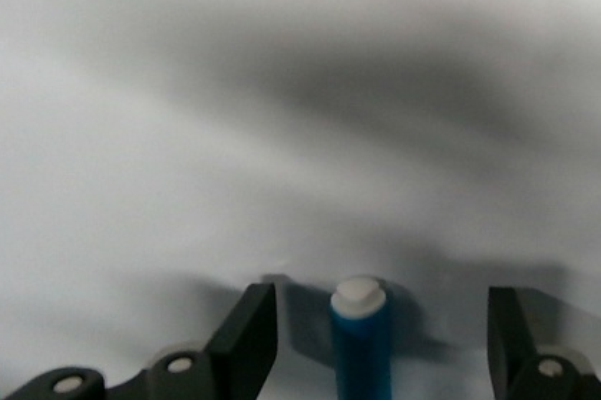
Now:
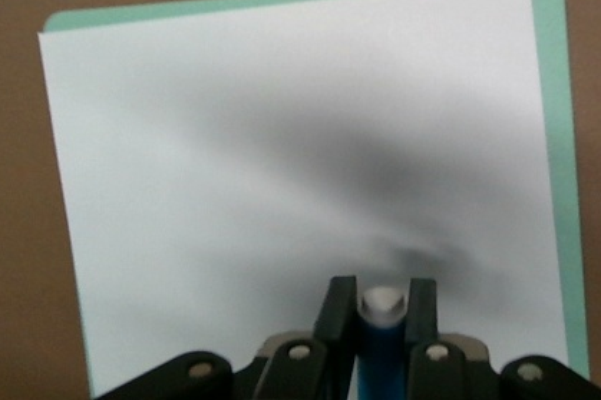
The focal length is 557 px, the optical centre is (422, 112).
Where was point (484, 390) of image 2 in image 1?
on the gripper
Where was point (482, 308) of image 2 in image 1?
[563, 247]
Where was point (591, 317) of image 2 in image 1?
out of view
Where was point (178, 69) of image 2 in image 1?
out of view
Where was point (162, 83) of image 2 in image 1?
out of view
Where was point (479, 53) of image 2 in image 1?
out of view
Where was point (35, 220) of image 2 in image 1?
out of view
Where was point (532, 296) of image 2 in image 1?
out of view
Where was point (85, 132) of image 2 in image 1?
out of view
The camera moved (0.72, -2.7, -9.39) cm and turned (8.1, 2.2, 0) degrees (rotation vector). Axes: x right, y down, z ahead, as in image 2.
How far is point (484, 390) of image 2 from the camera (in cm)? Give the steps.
Same point in image 1: it moves with the camera, so can't triangulate
Depth ≈ 11.3 cm
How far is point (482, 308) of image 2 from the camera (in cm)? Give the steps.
Same point in image 1: (563, 247)
Lens distortion: small
Corrected for the turn = (563, 247) rotated by (-8.1, -2.2, 0) degrees = (546, 332)
Disparity in x = 546 − 482 = 64 px
Pixels from centre = 546 − 422 = 124 px
Depth = (focal length × move right − pixels from centre × move ahead) ÷ disparity = (557 × 0.72 − 124 × (-9.39)) ÷ 64 = (401.04 − (-1164.36)) ÷ 64 = 1565.4 ÷ 64 = 24.5 cm
